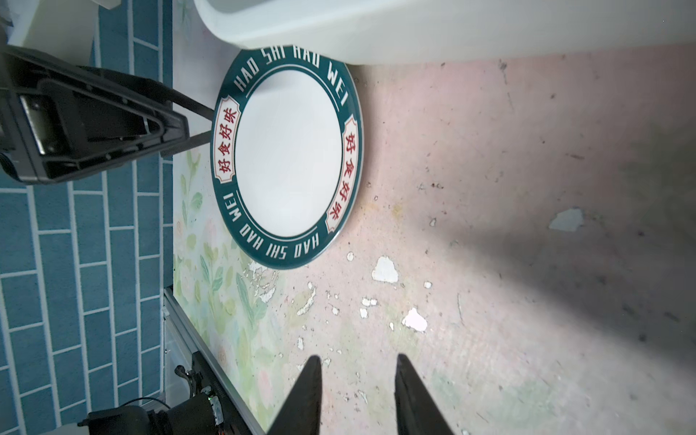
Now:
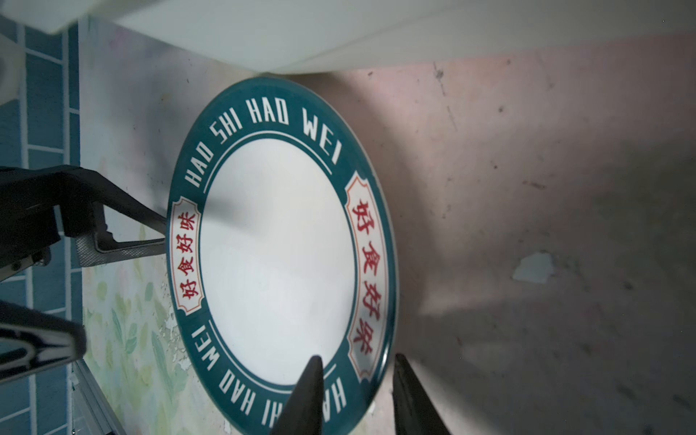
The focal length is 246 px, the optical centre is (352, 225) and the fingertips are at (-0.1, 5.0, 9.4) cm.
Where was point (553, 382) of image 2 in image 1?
[573, 304]
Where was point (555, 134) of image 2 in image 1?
[596, 116]
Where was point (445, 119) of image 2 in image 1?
[505, 103]
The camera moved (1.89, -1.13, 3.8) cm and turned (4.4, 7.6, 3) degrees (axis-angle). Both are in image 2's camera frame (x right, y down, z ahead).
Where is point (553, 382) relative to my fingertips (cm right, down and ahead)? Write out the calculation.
Same point in image 1: (573, 304)
Lens distortion: small
Corrected for the turn = (573, 304) rotated by (-4.4, -7.6, -3) degrees = (528, 306)
Disparity in y = 306 - 382 = -76 px
Pixels from centre = 306 - 225 = 81 px
Depth = (focal length · move down - pixels from centre · move ahead) / disparity = (246 · (-1.13) - 81 · 3.8) / (-76) = (-277.98 - 307.8) / (-76) = -585.78 / (-76) = 7.7 cm
Right of the camera ≈ 6.3 cm
Down from the camera ≈ 4.6 cm
Offset = (right, down, depth) - fingertips = (6.3, 4.6, 7.7) - (-0.1, 5.0, 9.4) = (6.4, -0.4, -1.7) cm
If I closed now, would that point be between the fingertips? no
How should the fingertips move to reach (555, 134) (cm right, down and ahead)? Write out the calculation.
Same point in image 1: (596, 116)
Lens distortion: small
Corrected for the turn = (596, 116) rotated by (-4.4, -7.6, -3) degrees = (528, 138)
Disparity in x = 528 - 555 = -27 px
Pixels from centre = 528 - 352 = 176 px
Depth = (focal length · move right - pixels from centre · move ahead) / disparity = (246 · 1.89 - 176 · 3.8) / (-27) = (464.94 - 668.8) / (-27) = -203.86 / (-27) = 7.6 cm
Right of the camera ≈ 6.2 cm
Down from the camera ≈ -2.6 cm
Offset = (right, down, depth) - fingertips = (6.2, -2.6, 7.6) - (-0.1, 5.0, 9.4) = (6.3, -7.6, -1.8) cm
If I closed now, would that point be between the fingertips? no
